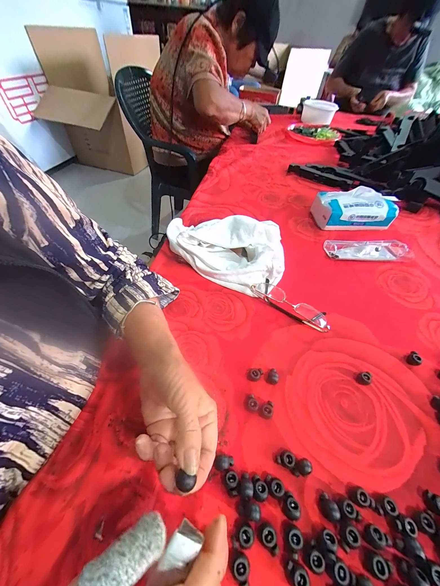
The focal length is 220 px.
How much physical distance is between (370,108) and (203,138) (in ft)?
3.073

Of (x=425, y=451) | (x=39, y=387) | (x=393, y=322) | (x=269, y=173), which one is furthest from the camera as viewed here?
(x=269, y=173)

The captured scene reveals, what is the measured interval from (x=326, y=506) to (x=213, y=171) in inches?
29.68

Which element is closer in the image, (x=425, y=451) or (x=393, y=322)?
(x=425, y=451)

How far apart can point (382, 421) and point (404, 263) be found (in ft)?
1.041

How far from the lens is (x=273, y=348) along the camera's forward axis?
1.023ft

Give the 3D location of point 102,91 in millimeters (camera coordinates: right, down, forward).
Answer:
(-815, -1398, 1500)

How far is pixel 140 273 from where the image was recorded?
12.45 inches

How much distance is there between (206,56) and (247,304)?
0.755 m

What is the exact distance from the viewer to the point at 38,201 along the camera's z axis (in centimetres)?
19.3

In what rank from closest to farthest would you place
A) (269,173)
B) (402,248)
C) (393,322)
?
(393,322) → (402,248) → (269,173)

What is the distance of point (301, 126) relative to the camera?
38.17 inches

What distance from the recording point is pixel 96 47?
153.6 cm

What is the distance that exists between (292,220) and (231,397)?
43.0 centimetres

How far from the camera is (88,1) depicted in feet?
4.818

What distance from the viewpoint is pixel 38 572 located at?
170 millimetres

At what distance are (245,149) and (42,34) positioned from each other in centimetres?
151.3

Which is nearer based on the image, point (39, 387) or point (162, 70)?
point (39, 387)

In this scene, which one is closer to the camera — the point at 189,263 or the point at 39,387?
the point at 39,387

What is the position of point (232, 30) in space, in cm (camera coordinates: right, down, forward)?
(4.0, -86.7, 71.4)

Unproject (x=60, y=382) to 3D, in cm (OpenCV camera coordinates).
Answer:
(-16.0, 9.0, 21.7)

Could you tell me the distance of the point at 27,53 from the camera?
129.6cm

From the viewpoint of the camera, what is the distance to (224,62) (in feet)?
2.168
